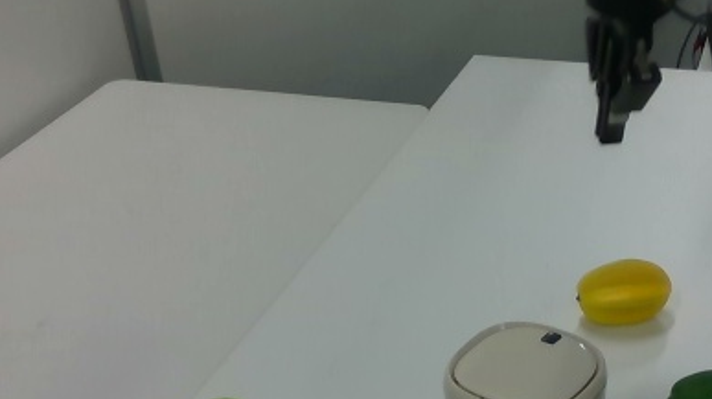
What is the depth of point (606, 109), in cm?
100.7
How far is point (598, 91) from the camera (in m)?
1.02
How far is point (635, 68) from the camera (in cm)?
94.5
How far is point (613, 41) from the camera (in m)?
0.96
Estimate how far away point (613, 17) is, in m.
0.93
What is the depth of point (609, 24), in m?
0.97
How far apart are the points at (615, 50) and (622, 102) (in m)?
0.04
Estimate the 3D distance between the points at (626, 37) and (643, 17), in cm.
2.3
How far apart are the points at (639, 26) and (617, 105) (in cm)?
7.2
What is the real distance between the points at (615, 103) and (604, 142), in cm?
5.7
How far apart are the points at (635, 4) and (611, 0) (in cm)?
2.0
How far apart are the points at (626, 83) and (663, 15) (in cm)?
6.2
